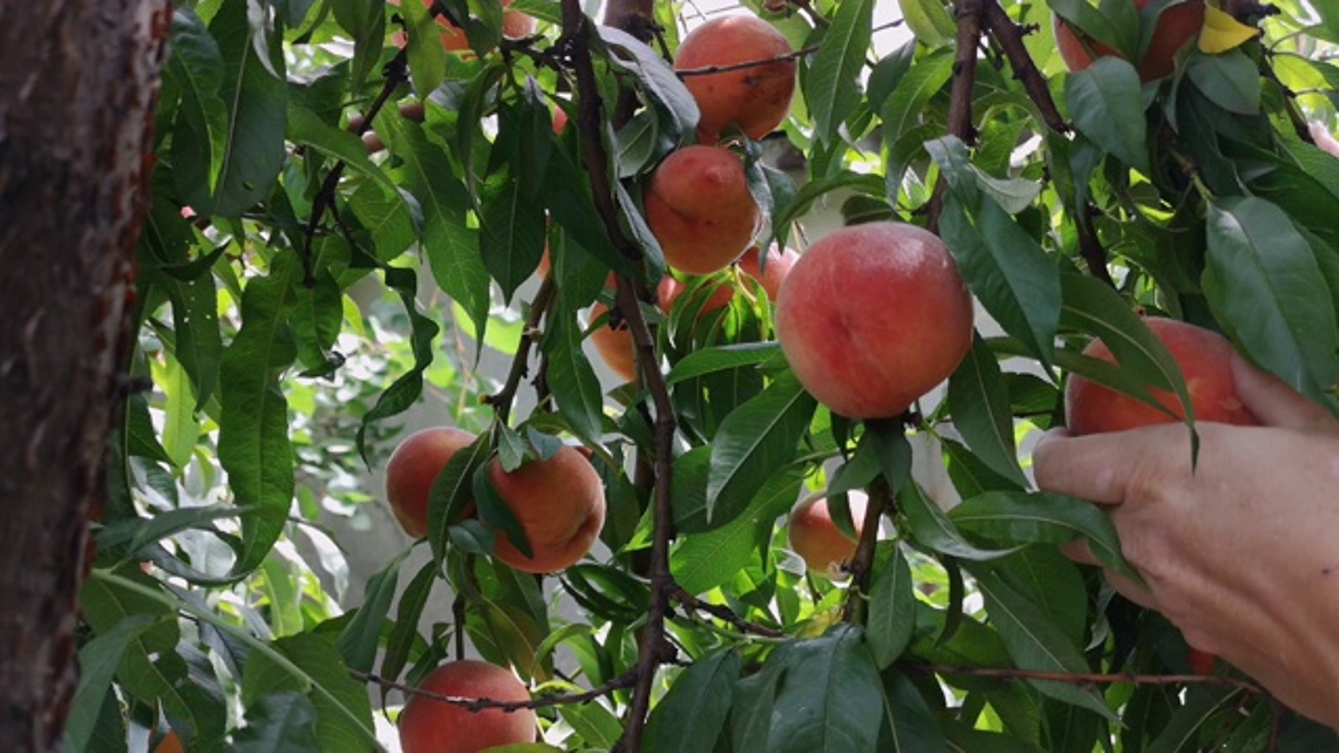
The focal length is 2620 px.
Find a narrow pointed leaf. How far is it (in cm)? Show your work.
Position in the image: (756, 444)
Edge pixels: (708, 515), (798, 381)
Span in the image = √((798 − 708)² + (515 − 381)²) = 161 px
Real span ≈ 6.8 cm
Depth = focal length × real span / span in the image = 2620 × 6.8 / 161 = 110.7 cm
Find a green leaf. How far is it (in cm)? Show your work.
Position in the image: (260, 413)
Edge pixels: (247, 572), (281, 254)
Span in the image = √((281 − 247)² + (572 − 254)²) = 320 px
Real span ≈ 14.9 cm
Depth = focal length × real span / span in the image = 2620 × 14.9 / 320 = 122.0 cm
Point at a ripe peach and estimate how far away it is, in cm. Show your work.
Position in the image: (873, 318)
Edge pixels: (810, 392), (940, 241)
Span in the image = √((940 − 810)² + (392 − 241)²) = 199 px
Real span ≈ 7.8 cm
Depth = focal length × real span / span in the image = 2620 × 7.8 / 199 = 102.7 cm
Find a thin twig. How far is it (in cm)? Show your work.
Position in the image: (1084, 678)
Edge pixels: (904, 666), (1264, 691)
Span in the image = √((1264 − 904)² + (691 − 666)²) = 361 px
Real span ≈ 14.2 cm
Depth = focal length × real span / span in the image = 2620 × 14.2 / 361 = 103.1 cm
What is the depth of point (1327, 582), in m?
1.023
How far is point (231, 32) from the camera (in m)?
1.117
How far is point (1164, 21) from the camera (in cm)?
112.0
